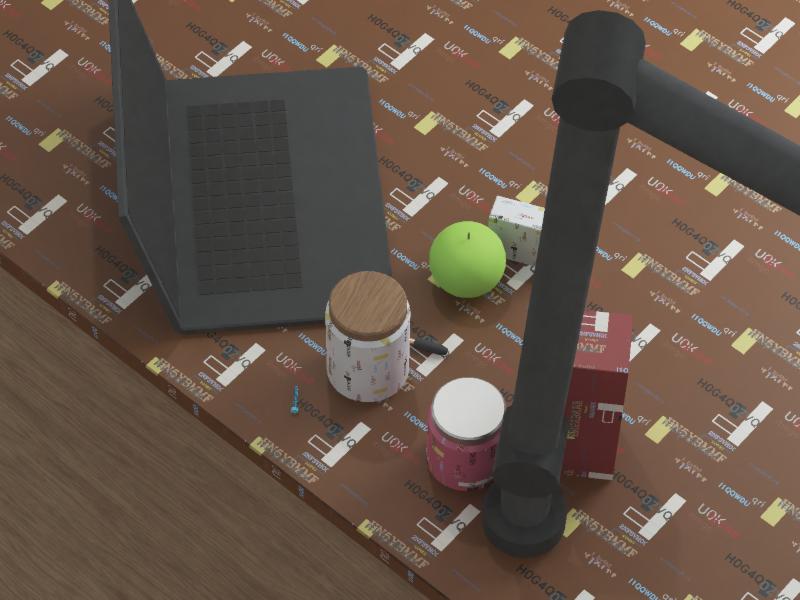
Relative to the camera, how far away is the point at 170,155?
2.894 m

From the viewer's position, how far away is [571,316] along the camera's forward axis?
7.532 feet

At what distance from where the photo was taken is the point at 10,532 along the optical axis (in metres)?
3.535

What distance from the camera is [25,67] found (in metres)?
2.984

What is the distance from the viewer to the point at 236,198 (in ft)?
9.390

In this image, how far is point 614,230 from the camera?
2859mm

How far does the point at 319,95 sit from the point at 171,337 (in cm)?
36.1

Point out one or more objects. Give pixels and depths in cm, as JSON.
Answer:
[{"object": "laptop", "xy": [244, 186], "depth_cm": 287.2}, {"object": "jar", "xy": [367, 336], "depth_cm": 262.4}]

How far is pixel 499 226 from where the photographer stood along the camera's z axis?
279.1 centimetres

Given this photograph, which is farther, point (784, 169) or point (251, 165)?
point (251, 165)

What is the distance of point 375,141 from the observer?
9.560 feet

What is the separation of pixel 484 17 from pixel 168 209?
1.561 ft

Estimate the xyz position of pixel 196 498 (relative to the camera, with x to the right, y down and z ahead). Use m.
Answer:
(-0.281, 0.274, 3.570)

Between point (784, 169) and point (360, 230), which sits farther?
point (360, 230)

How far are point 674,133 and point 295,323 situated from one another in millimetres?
807

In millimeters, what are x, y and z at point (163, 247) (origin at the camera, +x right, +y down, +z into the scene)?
(-252, -56, 2746)

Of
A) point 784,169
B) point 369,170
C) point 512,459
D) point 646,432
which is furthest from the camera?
point 369,170

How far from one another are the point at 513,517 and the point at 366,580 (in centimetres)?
93.4
